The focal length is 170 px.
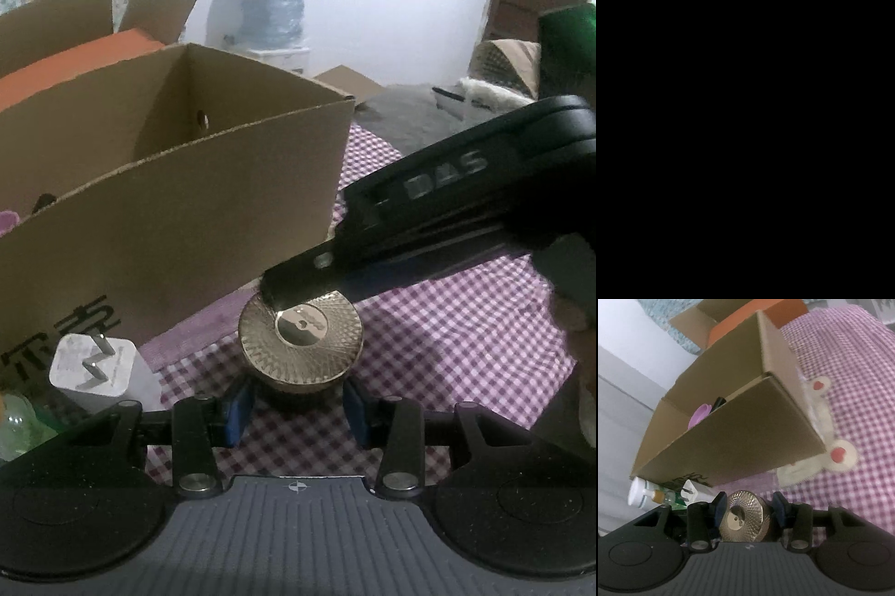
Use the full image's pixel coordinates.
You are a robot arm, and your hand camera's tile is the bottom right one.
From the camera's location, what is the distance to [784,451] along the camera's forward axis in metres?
0.166

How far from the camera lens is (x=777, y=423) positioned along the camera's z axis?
0.427 feet

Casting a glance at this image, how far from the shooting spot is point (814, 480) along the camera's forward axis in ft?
0.530

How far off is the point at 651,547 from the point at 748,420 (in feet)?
0.343

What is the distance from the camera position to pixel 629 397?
1.041 meters

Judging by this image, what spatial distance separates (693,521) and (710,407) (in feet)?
1.040

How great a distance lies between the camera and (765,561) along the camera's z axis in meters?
0.050

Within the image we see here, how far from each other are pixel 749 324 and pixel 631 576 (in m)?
0.318

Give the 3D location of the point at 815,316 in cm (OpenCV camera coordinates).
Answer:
(15.8, -31.1, 28.9)

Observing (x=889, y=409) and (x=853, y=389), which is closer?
(x=889, y=409)

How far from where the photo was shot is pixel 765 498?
19.1 centimetres

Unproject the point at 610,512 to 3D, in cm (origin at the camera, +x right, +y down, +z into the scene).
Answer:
(-87.0, 40.2, 77.1)

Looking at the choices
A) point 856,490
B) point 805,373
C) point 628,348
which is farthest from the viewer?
point 628,348

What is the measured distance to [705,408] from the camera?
1.238 feet

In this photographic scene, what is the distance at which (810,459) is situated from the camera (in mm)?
175

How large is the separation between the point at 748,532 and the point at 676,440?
10.3 centimetres

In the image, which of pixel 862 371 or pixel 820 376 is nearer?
pixel 862 371
